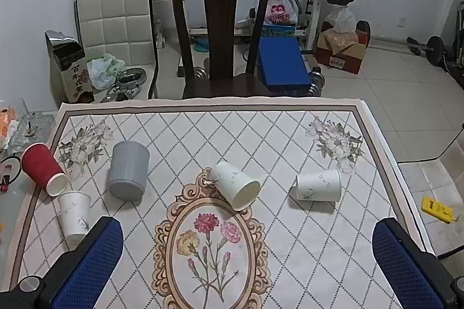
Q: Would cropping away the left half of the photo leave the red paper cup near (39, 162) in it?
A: No
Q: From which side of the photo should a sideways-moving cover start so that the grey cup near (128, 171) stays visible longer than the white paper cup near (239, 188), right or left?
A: Right
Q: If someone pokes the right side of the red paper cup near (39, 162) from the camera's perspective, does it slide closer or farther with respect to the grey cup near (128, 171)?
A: Farther
